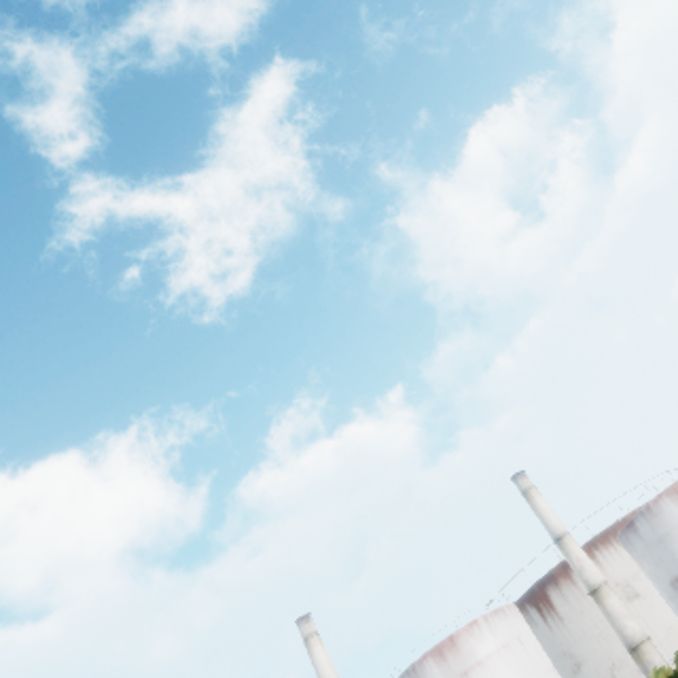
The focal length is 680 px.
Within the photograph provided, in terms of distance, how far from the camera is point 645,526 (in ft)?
214

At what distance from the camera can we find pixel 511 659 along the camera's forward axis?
61.9m

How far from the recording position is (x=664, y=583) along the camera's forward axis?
65182 millimetres

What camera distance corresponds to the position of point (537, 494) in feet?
220

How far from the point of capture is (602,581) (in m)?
62.7

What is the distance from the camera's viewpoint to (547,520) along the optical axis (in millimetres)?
65937
